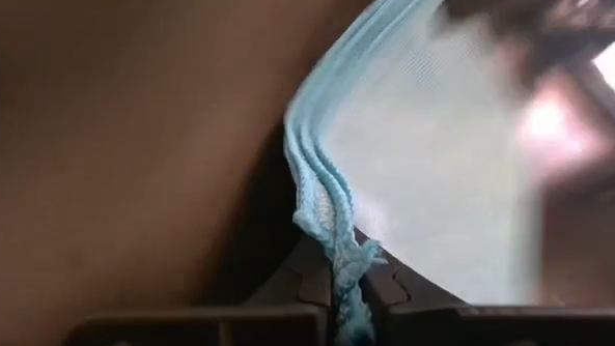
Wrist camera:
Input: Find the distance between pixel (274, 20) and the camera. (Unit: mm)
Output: Roughly 184 mm.
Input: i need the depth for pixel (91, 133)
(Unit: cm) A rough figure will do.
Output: Its depth is about 12 cm.
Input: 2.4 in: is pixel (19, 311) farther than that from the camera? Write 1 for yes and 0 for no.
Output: 1
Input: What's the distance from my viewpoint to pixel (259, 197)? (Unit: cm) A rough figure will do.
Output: It's about 14 cm away.
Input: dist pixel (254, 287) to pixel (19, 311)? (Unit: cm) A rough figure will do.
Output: 7 cm or so.
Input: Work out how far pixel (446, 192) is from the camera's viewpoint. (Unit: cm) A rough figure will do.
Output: It's roughly 18 cm from the lens.
